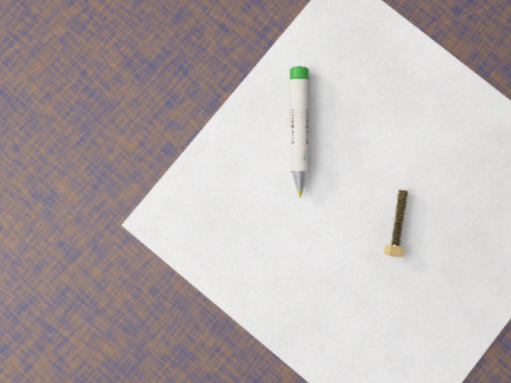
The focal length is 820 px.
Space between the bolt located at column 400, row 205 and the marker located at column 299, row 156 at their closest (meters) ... 0.065 m
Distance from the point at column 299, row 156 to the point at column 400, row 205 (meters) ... 0.081 m
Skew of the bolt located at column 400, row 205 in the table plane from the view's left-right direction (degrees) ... 80 deg
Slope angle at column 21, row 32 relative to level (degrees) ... 0 deg
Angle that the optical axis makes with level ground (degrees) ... 84 deg
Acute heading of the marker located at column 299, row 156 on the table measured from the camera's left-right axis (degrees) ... 90 deg
